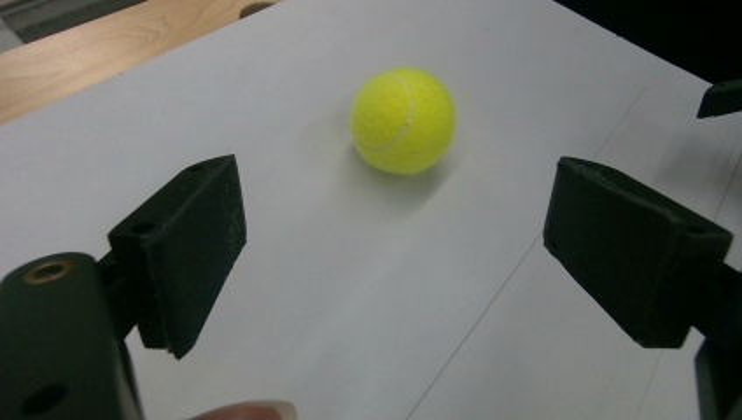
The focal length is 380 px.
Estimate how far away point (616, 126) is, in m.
0.323
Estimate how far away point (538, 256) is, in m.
0.245
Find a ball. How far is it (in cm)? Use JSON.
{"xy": [403, 119], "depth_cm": 21.3}
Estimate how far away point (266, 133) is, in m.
0.265
